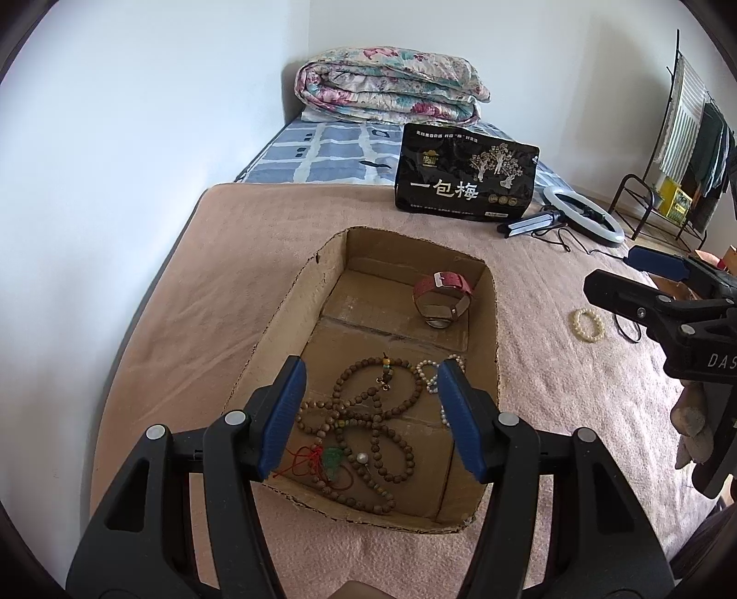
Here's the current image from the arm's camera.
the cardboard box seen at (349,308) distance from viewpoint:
11.8 inches
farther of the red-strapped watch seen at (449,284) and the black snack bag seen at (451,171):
the black snack bag
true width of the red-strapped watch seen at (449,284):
2.2 inches
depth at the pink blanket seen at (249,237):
15.0 inches
